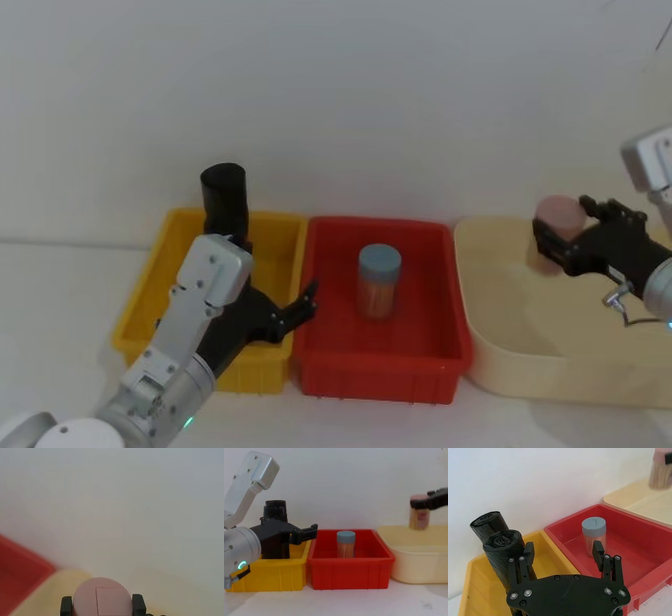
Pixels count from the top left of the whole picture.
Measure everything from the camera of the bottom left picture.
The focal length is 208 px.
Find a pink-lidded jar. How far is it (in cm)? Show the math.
Pixel: (100, 602)
Edges: (73, 613), (131, 614)
Apparent size = √((131 − 73)² + (614 − 613)²) = 58 px
True size ≈ 4.4 cm
Distance = focal length × true size / apparent size = 208 × 4.4 / 58 = 15.8 cm
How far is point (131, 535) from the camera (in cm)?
27.6
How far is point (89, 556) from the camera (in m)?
0.32
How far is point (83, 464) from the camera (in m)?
0.25
